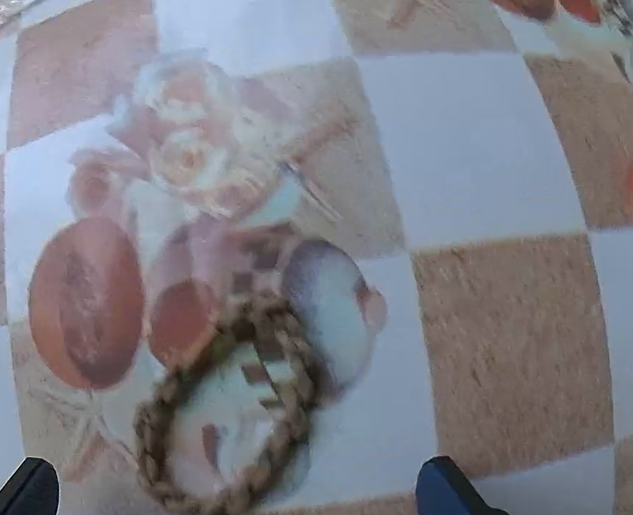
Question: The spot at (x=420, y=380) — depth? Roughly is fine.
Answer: about 118 mm

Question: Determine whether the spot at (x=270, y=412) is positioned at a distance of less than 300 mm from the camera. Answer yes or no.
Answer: yes

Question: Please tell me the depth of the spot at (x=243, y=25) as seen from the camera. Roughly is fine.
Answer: about 144 mm

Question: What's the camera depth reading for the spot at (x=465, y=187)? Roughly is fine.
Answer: about 129 mm

